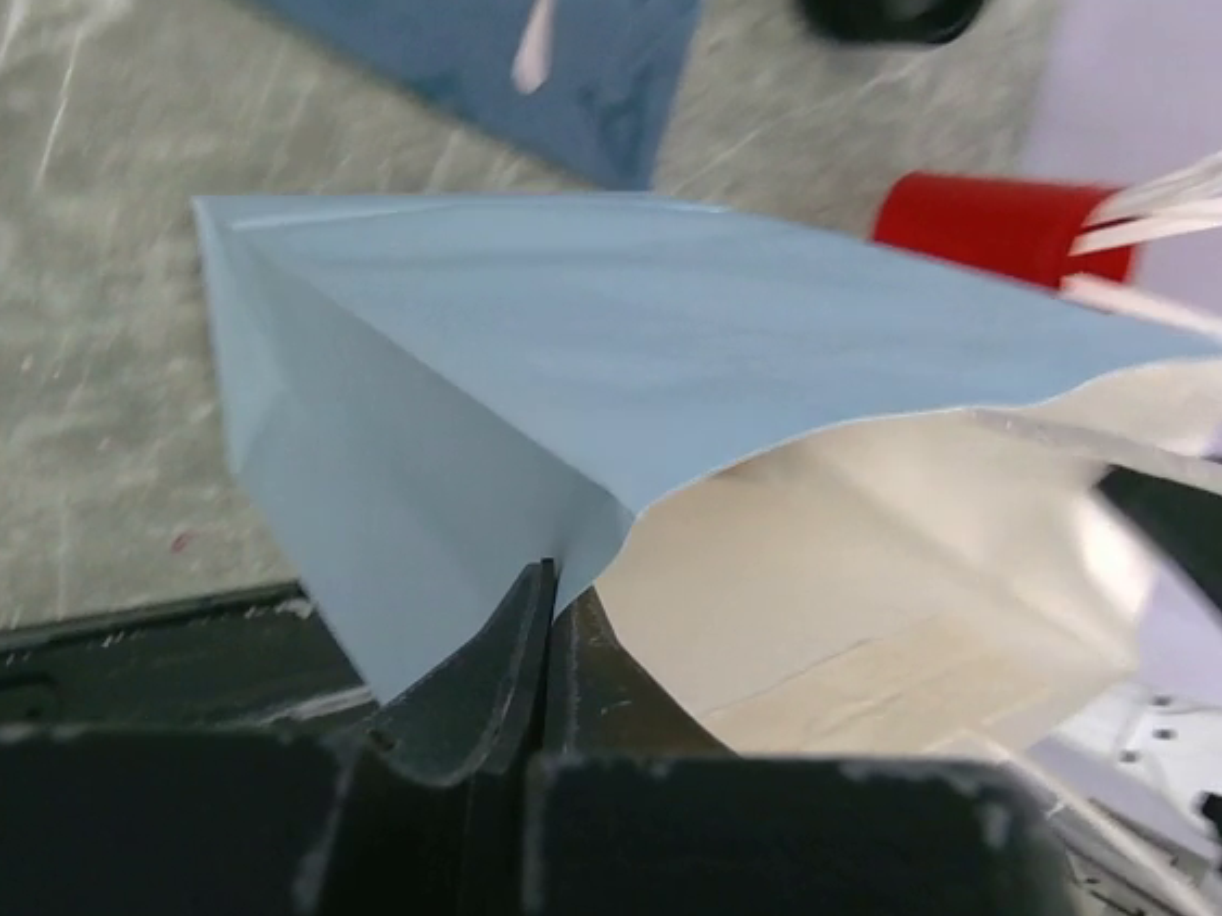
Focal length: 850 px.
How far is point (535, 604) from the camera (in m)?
0.118
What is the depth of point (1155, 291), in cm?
71.3
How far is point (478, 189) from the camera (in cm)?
43.8
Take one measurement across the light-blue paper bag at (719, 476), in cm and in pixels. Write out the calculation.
Physical span ~ 34.3 cm
Edge pixels: (224, 405), (1133, 537)
Apparent span = sqrt((1133 - 224)**2 + (537 - 405)**2) = 919 px
